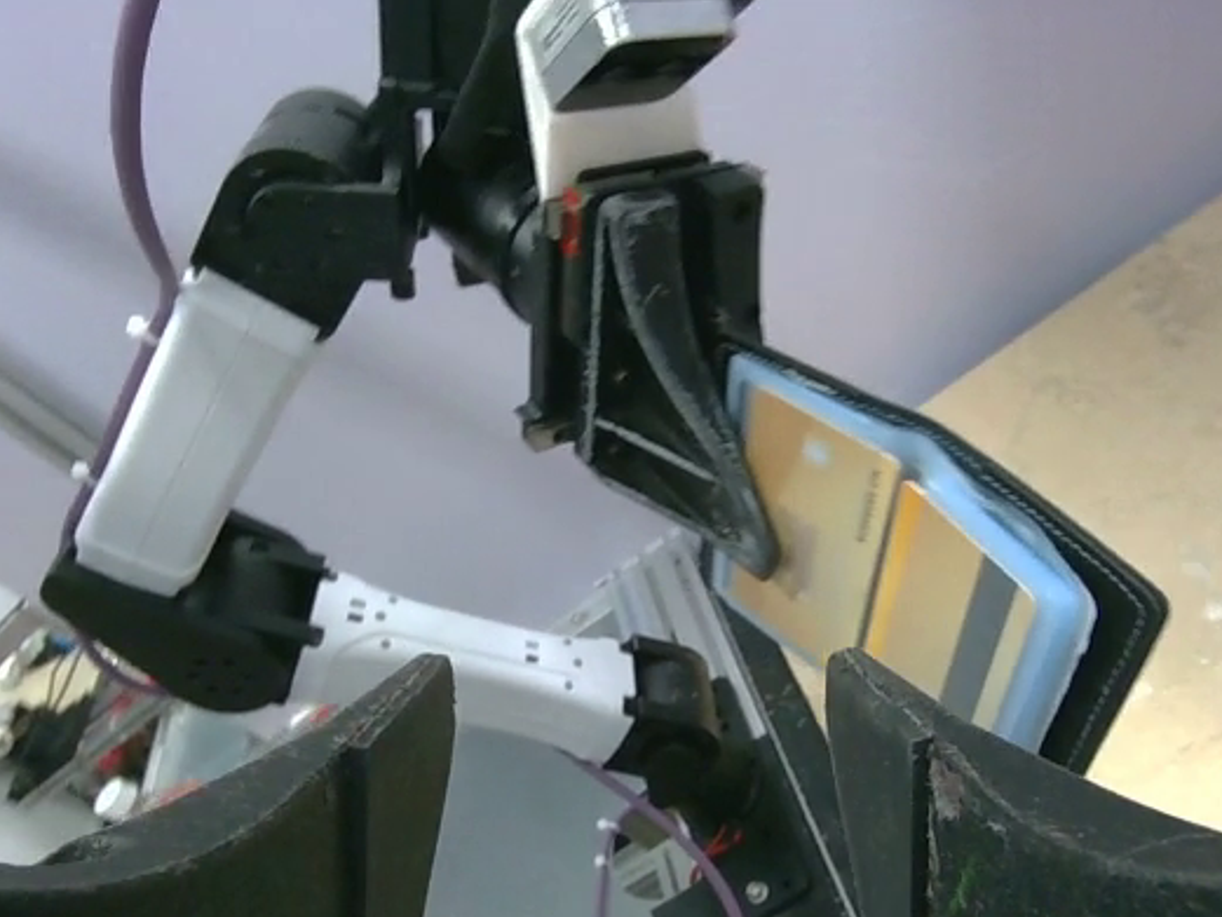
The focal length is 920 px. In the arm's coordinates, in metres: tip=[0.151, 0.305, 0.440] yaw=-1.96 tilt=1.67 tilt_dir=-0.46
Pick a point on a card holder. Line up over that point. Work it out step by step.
Card holder: pixel (1131, 606)
Where the gripper would land: below the picture
Offset right in the picture ~ 0.071 m
Offset up in the picture ~ 0.037 m
Picture right, in the arm's axes = (cos(yaw), sin(yaw)) = (cos(-1.96), sin(-1.96)) = (-0.379, -0.925)
Picture up, in the arm's axes = (-sin(yaw), cos(yaw)) = (0.925, -0.379)
Move = offset right * picture right + offset up * picture up = 0.071 * (-0.379, -0.925) + 0.037 * (0.925, -0.379) = (0.007, -0.080) m
Goal = tip + move = (0.151, 0.305) + (0.007, -0.080) = (0.158, 0.225) m
Length of the move = sqrt(0.007**2 + (-0.080)**2) = 0.080 m
Lined up before moving (within 0.02 m)? 0.080 >= 0.02, so no
